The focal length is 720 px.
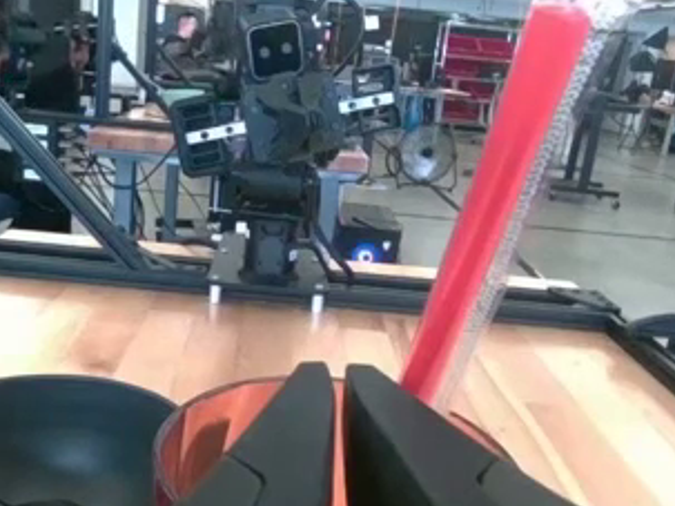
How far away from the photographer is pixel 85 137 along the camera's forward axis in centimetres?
176.3

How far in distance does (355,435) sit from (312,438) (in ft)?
0.058

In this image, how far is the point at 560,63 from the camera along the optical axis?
77 millimetres

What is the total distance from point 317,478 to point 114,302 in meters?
0.658

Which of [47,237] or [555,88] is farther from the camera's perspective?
[47,237]

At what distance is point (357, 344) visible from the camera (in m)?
0.671

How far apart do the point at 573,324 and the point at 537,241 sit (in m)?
3.085

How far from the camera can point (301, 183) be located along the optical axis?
0.725 m

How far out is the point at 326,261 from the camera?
777 mm

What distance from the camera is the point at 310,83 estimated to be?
569 mm

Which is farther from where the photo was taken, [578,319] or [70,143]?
[70,143]

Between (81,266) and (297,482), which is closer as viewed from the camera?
(297,482)

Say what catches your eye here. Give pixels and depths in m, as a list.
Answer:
- bowl (12, 458): 0.345 m

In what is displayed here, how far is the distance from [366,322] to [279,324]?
9.2 cm

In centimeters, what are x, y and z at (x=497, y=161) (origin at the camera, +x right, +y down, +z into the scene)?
(1.8, -1.0, 8.4)

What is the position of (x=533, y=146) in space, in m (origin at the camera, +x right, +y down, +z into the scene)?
(0.021, -0.011, 0.081)

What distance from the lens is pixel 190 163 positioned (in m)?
0.576

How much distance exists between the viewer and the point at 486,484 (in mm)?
69
